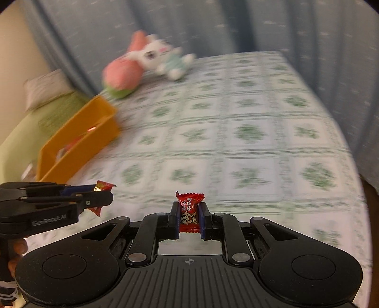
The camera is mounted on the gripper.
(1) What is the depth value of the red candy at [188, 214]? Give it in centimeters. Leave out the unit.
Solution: 13.3
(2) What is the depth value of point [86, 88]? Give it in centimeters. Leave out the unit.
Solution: 123.4
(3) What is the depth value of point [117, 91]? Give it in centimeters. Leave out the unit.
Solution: 50.7
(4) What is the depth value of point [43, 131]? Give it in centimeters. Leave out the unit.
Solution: 103.4
